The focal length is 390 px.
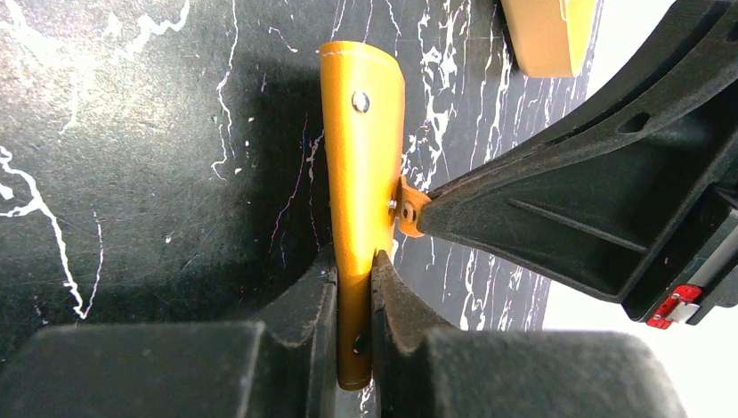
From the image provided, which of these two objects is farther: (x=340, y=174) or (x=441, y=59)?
(x=441, y=59)

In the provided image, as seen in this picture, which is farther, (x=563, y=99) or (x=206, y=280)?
(x=563, y=99)

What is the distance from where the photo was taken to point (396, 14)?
0.580ft

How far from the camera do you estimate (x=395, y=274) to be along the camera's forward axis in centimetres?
11.5

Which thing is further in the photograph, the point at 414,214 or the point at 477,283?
the point at 477,283

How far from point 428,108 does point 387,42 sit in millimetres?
50

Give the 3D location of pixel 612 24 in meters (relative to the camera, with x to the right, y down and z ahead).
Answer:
(0.418, -0.317, 0.667)

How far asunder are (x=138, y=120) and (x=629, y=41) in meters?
0.78

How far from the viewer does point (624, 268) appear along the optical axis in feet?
0.46

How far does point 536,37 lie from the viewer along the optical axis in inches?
11.01

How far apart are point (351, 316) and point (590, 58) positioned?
670 millimetres

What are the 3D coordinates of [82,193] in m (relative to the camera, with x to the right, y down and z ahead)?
(-0.067, -0.004, 0.087)

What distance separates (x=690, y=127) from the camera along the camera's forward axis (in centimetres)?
11.7

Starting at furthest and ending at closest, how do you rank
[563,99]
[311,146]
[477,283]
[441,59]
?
[563,99] > [477,283] > [441,59] > [311,146]

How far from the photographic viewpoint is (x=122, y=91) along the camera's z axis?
0.298 ft

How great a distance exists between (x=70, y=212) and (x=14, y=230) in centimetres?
1.0

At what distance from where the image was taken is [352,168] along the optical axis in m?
0.11

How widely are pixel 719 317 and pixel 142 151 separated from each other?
0.71 metres

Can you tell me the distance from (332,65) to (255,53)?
0.103ft

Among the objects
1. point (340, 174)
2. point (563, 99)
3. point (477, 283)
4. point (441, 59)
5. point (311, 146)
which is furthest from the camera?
point (563, 99)

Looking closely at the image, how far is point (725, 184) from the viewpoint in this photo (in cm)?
11.7

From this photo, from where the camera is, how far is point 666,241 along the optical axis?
129 millimetres

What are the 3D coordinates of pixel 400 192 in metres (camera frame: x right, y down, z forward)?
(0.013, -0.007, 0.161)
